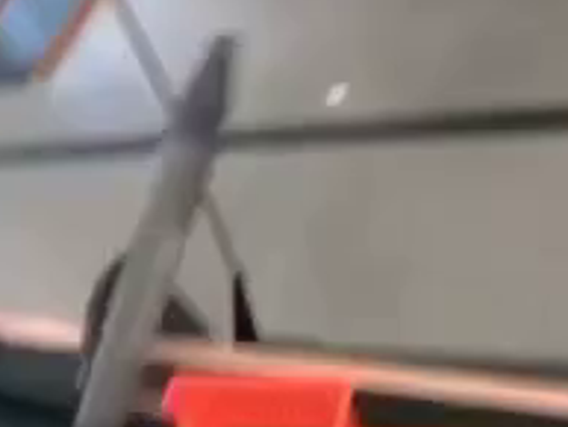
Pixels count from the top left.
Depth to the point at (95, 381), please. 0.16 m.
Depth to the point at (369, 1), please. 2.32 m.
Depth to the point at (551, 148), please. 1.77 m.
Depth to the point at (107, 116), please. 2.54 m.
